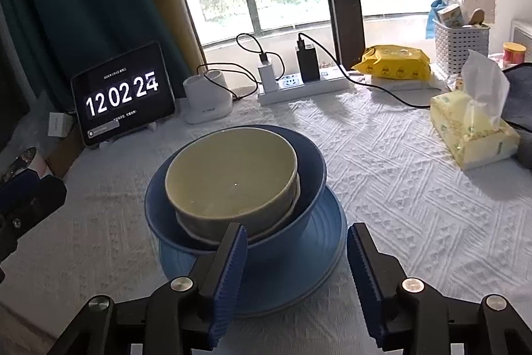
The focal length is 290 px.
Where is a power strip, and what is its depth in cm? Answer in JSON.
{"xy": [291, 88], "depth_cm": 56.1}
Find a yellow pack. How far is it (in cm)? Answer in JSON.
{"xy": [382, 61], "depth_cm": 50.3}
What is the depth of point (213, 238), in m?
0.213
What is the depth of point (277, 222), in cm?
22.1
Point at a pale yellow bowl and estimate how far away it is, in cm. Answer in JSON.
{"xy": [236, 173], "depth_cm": 27.8}
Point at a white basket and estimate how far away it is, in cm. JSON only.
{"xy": [455, 44], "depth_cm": 46.2}
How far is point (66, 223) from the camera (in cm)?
37.5
